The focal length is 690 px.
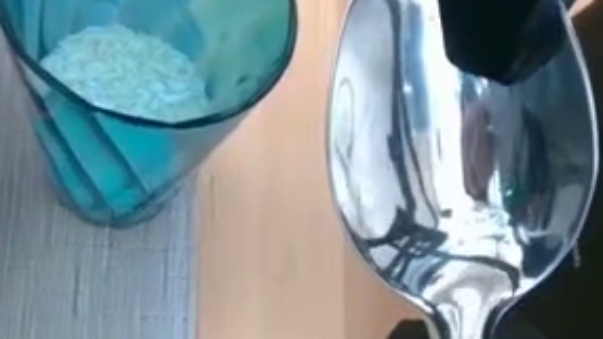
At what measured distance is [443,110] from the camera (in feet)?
0.354

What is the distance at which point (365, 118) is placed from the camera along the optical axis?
112 millimetres

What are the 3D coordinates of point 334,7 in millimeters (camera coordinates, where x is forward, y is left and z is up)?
(437, -21, 99)

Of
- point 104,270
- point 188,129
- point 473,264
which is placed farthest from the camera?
point 104,270

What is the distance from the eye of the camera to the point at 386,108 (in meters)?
0.111

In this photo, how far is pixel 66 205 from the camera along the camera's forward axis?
0.330 metres

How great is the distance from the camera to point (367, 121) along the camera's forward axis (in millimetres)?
112

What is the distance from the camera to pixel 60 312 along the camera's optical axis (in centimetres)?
32.1

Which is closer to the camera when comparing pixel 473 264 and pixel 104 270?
pixel 473 264

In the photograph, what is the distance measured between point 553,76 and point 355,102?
32mm

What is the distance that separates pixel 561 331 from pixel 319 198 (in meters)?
0.149

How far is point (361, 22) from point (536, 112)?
33 mm

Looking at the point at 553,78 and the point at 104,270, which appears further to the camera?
the point at 104,270

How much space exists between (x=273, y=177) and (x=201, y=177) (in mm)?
39

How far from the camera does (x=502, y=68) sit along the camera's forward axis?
0.100 meters

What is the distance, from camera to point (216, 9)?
26.6cm

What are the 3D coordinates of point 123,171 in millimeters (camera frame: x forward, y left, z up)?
(244, 61, -1)
